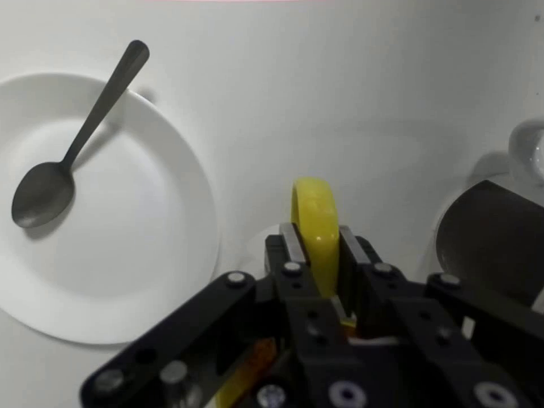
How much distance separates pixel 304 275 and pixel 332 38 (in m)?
0.15

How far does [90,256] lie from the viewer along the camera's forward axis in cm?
26.4

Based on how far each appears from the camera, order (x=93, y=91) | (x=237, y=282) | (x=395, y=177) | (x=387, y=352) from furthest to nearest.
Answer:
1. (x=395, y=177)
2. (x=93, y=91)
3. (x=237, y=282)
4. (x=387, y=352)

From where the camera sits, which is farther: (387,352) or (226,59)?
(226,59)

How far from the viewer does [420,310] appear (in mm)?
102

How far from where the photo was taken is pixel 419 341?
90 mm

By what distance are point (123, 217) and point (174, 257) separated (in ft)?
0.14

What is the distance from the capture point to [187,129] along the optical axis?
239mm

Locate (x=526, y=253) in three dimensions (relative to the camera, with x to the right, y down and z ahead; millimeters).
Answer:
(114, 22, 185)

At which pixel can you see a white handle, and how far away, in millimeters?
[522,152], 225 millimeters

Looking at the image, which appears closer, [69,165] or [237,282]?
[237,282]

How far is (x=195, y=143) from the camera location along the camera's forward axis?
0.24 meters

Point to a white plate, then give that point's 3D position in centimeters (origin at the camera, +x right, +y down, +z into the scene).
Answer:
[143,249], at (-8.9, 3.1, 26.1)

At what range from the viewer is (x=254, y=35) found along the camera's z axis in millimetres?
223

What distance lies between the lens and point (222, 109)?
0.773 feet

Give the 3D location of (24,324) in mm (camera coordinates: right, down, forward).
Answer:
(-193, 94, 288)

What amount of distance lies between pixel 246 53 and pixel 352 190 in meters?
0.11

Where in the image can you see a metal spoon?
(42, 194)

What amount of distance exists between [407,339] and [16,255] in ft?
0.89

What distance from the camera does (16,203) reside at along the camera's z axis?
0.767ft

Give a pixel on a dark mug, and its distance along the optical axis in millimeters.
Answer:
(511, 243), 197 millimeters
